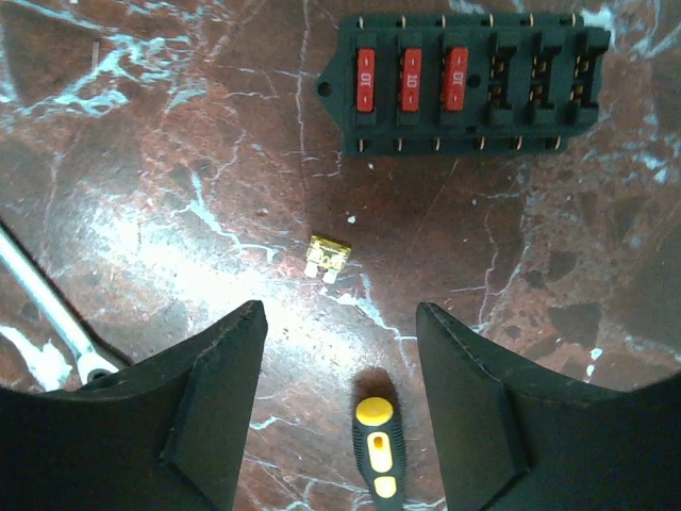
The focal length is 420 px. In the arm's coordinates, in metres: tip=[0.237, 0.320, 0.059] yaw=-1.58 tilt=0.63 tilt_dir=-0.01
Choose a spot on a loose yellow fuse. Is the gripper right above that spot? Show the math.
Loose yellow fuse: at (328, 256)
Where the gripper would land: (331, 273)
Offset right in the picture ≈ -0.002 m
Offset up in the picture ≈ 0.009 m
Picture right, in the arm's axes = (cos(yaw), sin(yaw)) = (cos(-1.58), sin(-1.58)) = (-0.009, -1.000)
Picture up, in the arm's axes = (-sin(yaw), cos(yaw)) = (1.000, -0.009)
Move = offset right · picture right + offset up · picture up = -0.002 · (-0.009, -1.000) + 0.009 · (1.000, -0.009) = (0.009, 0.002) m
Goal = tip + move = (0.237, 0.320) + (0.009, 0.002) = (0.246, 0.322) m
Distance to move = √(0.009² + 0.002²) = 0.009 m
Lined up (within 0.02 m)? 0.009 < 0.02, so yes
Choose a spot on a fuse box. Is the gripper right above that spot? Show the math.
Fuse box: at (468, 85)
Where the gripper would land: (331, 273)
Offset right in the picture ≈ 0.049 m
Offset up in the picture ≈ 0.077 m
Picture right, in the arm's axes = (cos(yaw), sin(yaw)) = (cos(-1.58), sin(-1.58)) = (-0.009, -1.000)
Picture up, in the arm's axes = (-sin(yaw), cos(yaw)) = (1.000, -0.009)
Move = offset right · picture right + offset up · picture up = 0.049 · (-0.009, -1.000) + 0.077 · (1.000, -0.009) = (0.077, -0.050) m
Goal = tip + move = (0.237, 0.320) + (0.077, -0.050) = (0.314, 0.270) m
Distance to move = √(0.077² + (-0.050)²) = 0.092 m
Lined up (within 0.02 m)? 0.092 ≥ 0.02, so no
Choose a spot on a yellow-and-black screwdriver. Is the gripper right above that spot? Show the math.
Yellow-and-black screwdriver: at (378, 447)
Where the gripper would land: (331, 273)
Offset right in the picture ≈ 0.021 m
Offset up in the picture ≈ -0.077 m
Picture right, in the arm's axes = (cos(yaw), sin(yaw)) = (cos(-1.58), sin(-1.58)) = (-0.009, -1.000)
Picture up, in the arm's axes = (-sin(yaw), cos(yaw)) = (1.000, -0.009)
Move = offset right · picture right + offset up · picture up = 0.021 · (-0.009, -1.000) + (-0.077) · (1.000, -0.009) = (-0.077, -0.020) m
Goal = tip + move = (0.237, 0.320) + (-0.077, -0.020) = (0.160, 0.300) m
Distance to move = √((-0.077)² + (-0.020)²) = 0.080 m
Lined up (within 0.02 m)? 0.080 ≥ 0.02, so no
